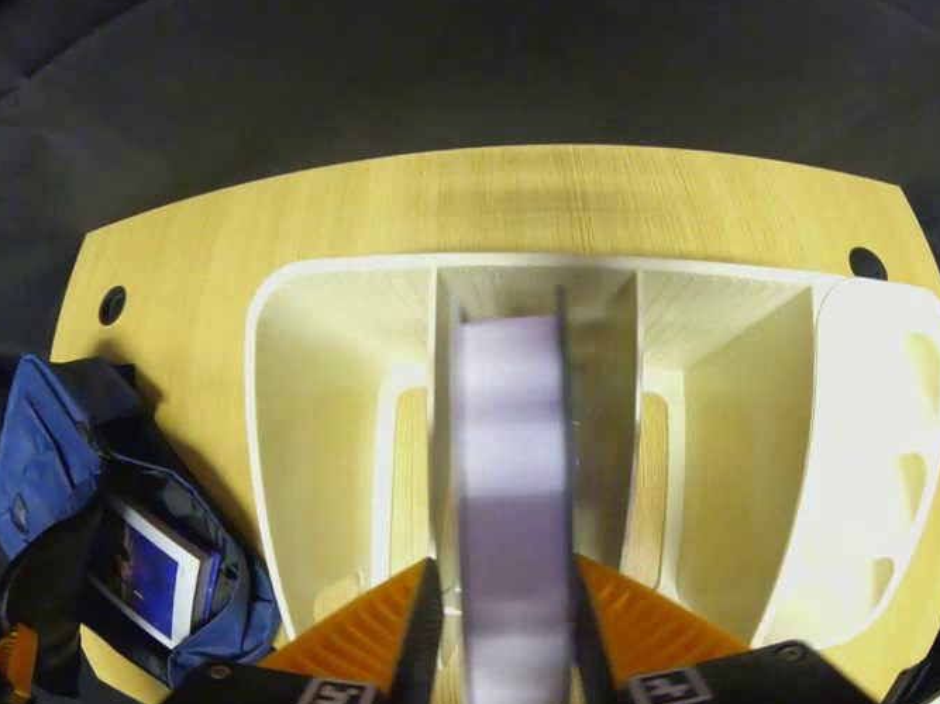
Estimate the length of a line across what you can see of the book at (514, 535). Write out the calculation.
True size ≈ 3.7 cm
Edges: (457, 537), (572, 535)
Size in the image = √((572 − 457)² + (537 − 535)²) = 115 px
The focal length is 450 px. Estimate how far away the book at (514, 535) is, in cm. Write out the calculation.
Distance = focal length × true size / size in the image = 450 × 3.7 / 115 = 14.5 cm
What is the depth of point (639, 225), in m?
0.360
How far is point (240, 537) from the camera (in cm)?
33.6
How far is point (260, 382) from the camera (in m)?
0.191
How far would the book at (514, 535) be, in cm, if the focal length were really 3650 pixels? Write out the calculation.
Distance = focal length × true size / size in the image = 3650 × 3.7 / 115 = 117.4 cm
